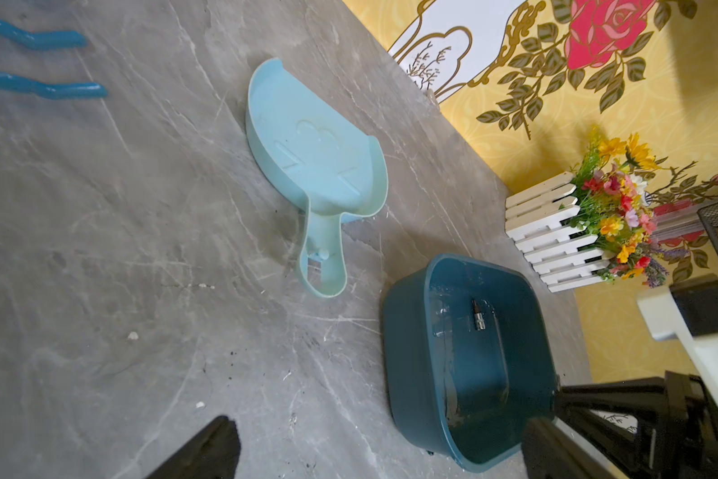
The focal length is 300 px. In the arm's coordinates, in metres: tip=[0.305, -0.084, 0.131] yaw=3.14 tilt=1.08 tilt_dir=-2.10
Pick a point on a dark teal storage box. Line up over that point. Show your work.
Dark teal storage box: at (471, 382)
Where the gripper would land: (230, 417)
Offset right in the picture ≈ 0.272 m
Offset up in the picture ≈ 0.025 m
Picture right, in the arm's axes = (cos(yaw), sin(yaw)) = (cos(3.14), sin(3.14)) = (-1.000, 0.002)
Picture up, in the arm's axes = (-sin(yaw), cos(yaw)) = (-0.002, -1.000)
Move = offset right × picture right + offset up × picture up = 0.272 × (-1.000, 0.002) + 0.025 × (-0.002, -1.000) = (-0.272, -0.024) m
Target = tip + move = (0.305, -0.084) + (-0.272, -0.024) = (0.033, -0.108) m
Distance to move = √((-0.272)² + (-0.024)²) = 0.273 m
Lined up before moving (within 0.02 m)? 0.273 ≥ 0.02, so no
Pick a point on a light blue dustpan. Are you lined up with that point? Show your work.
Light blue dustpan: at (318, 159)
Where the gripper would land: (230, 417)
Offset right in the picture ≈ 0.042 m
Offset up in the picture ≈ 0.204 m
Picture right, in the arm's axes = (cos(yaw), sin(yaw)) = (cos(3.14), sin(3.14)) = (-1.000, 0.002)
Picture up, in the arm's axes = (-sin(yaw), cos(yaw)) = (-0.002, -1.000)
Move = offset right × picture right + offset up × picture up = 0.042 × (-1.000, 0.002) + 0.204 × (-0.002, -1.000) = (-0.042, -0.204) m
Target = tip + move = (0.305, -0.084) + (-0.042, -0.204) = (0.263, -0.288) m
Distance to move = √((-0.042)² + (-0.204)²) = 0.208 m
Lined up (within 0.02 m)? 0.208 ≥ 0.02, so no
